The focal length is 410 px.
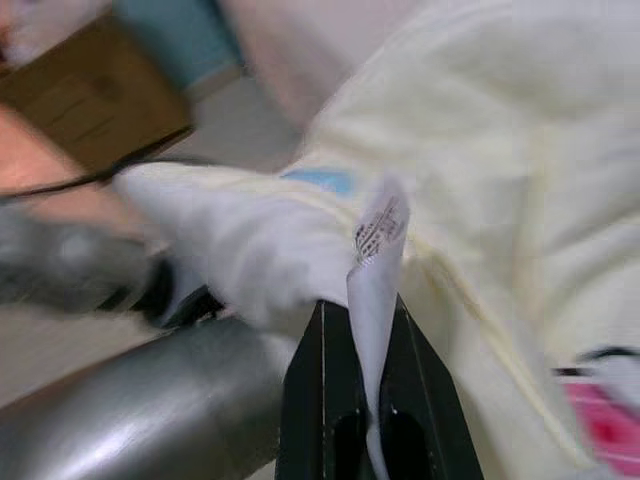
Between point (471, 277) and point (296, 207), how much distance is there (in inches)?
2.41

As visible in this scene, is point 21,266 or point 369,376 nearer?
point 369,376

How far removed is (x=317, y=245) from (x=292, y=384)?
4.7 centimetres

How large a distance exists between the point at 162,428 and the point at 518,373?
0.16 m

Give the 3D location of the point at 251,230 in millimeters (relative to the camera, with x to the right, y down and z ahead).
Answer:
(-23, -2, 139)

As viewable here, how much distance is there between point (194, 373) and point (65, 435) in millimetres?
60

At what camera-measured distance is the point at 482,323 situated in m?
0.11

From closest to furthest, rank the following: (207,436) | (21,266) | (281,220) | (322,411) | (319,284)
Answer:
(322,411)
(319,284)
(281,220)
(207,436)
(21,266)

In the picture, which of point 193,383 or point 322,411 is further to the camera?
point 193,383

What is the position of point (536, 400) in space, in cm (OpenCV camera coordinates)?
(5.1, 3.9, 9.5)

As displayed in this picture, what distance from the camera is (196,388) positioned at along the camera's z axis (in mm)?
190

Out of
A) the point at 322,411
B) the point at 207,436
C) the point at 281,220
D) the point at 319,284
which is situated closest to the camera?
the point at 322,411

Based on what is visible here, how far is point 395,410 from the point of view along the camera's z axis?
0.07 metres

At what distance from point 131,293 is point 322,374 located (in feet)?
0.88

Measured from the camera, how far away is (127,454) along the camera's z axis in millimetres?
176

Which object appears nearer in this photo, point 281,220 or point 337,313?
point 337,313

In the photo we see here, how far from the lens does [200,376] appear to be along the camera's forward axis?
19.2 cm

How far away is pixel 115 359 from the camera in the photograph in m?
0.21

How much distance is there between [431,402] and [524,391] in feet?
0.14

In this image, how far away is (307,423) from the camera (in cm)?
6.4

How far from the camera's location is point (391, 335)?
0.250ft

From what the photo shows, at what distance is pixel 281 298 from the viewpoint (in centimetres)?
11.4

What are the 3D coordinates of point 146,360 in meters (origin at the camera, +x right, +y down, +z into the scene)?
(-0.088, 0.063, 0.204)
